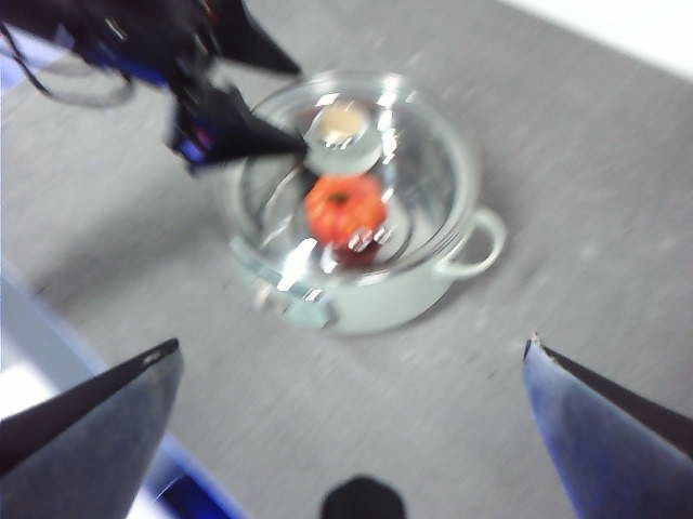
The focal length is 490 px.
Operator: So is the pot handle seen at (484, 221) left of the fingers, or right of them?
Robot: right
Operator: What's the fingertip-to-target distance if the target is the lid seen at (360, 119)? Use inches. Round it. Digits only.
Robot: 12
Operator: Measure how far the orange pumpkin is from the gripper's fingertips. Use inches. Round it. Digits only.
Robot: 13
Operator: Estimate how much forward motion is left before the fingertips draw level with the pot handle seen at (484, 221). Use inches. Round it. Digits only.
Robot: 12
